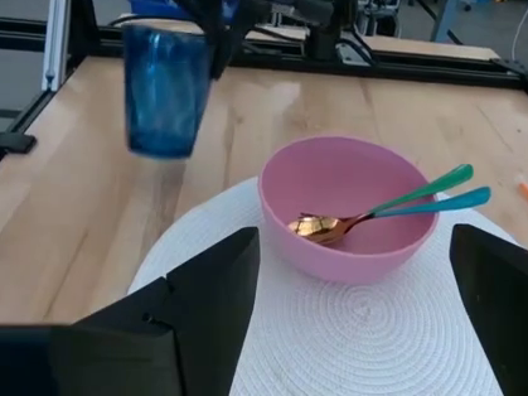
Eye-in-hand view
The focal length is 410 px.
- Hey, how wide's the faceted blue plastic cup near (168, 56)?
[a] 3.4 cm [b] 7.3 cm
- [b]
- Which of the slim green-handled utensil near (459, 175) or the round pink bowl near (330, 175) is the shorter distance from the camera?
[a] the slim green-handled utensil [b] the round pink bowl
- [a]
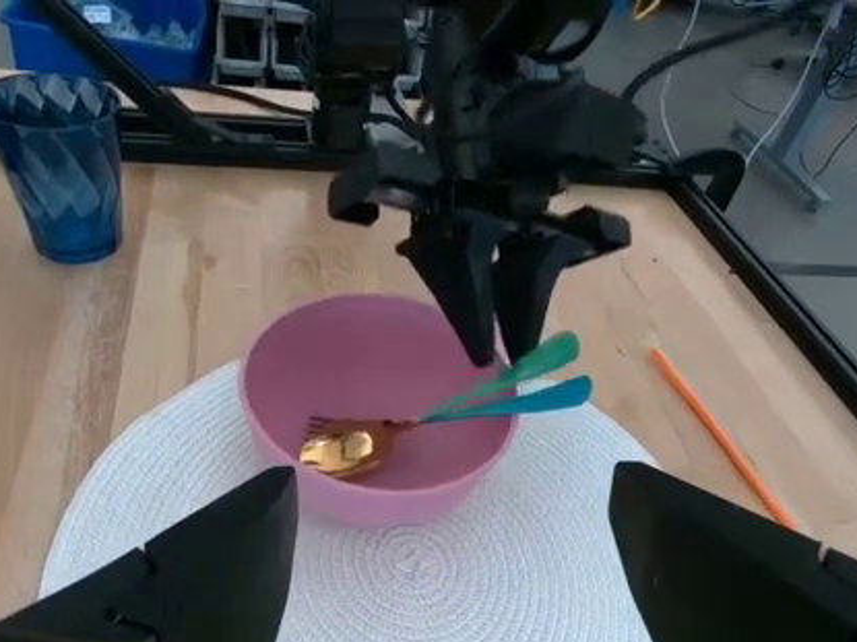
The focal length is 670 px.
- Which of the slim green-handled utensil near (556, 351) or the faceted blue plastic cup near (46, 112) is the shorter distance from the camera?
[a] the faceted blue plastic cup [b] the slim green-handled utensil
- [b]
